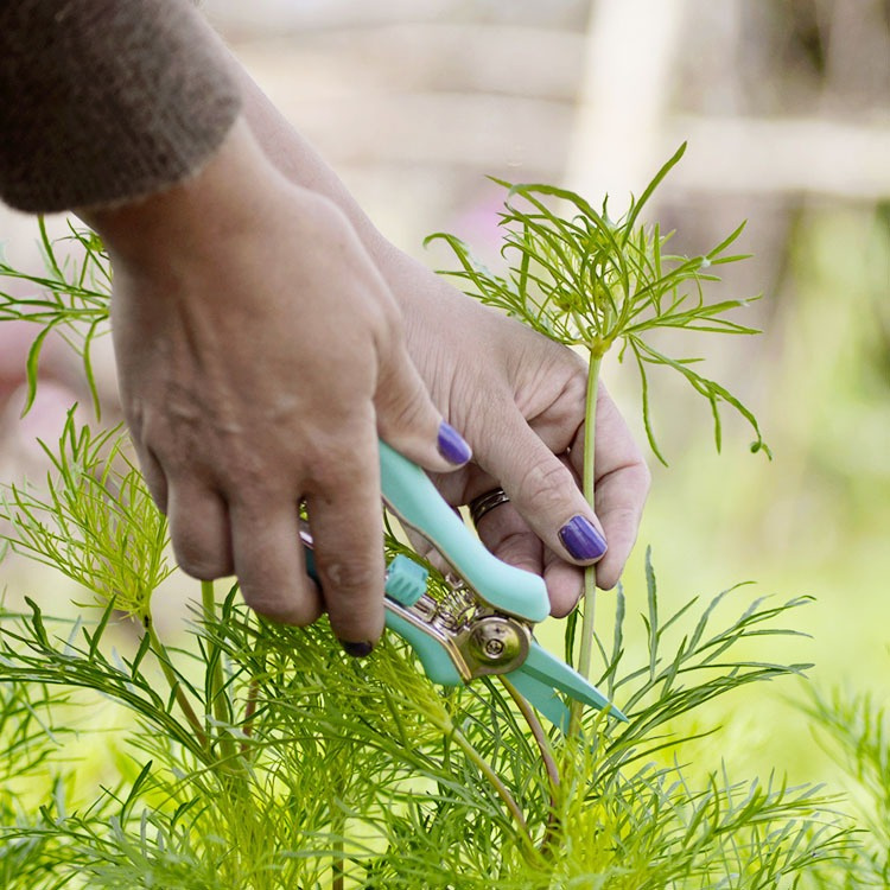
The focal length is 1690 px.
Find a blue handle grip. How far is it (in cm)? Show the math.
Position in the image: (458, 539)
Edge pixels: (380, 463), (541, 620)
Size in the image = √((541 - 380)² + (620 - 463)²) = 225 px
Real size ≈ 7.0 cm
Depth = focal length × real size / size in the image = 1690 × 7.0 / 225 = 52.6 cm
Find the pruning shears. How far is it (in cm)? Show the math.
Position in the image: (469, 603)
Edge pixels: (381, 442), (566, 729)
Size in the image = √((566 - 381)² + (729 - 442)²) = 341 px
Real size ≈ 10.7 cm
Depth = focal length × real size / size in the image = 1690 × 10.7 / 341 = 53.0 cm
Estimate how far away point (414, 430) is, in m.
0.507
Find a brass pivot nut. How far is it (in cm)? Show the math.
Position in the image: (495, 641)
Edge pixels: (470, 640), (521, 642)
Size in the image = √((521 - 470)² + (642 - 640)²) = 51 px
Real size ≈ 1.6 cm
Depth = focal length × real size / size in the image = 1690 × 1.6 / 51 = 53.0 cm
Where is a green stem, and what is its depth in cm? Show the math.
Position in the image: (587, 493)
Edge pixels: (577, 731), (595, 354)
Size in the image = √((595 - 577)² + (731 - 354)²) = 377 px
Real size ≈ 12.5 cm
Depth = focal length × real size / size in the image = 1690 × 12.5 / 377 = 56.0 cm
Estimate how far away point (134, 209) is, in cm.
45.8
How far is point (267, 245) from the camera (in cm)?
46.4
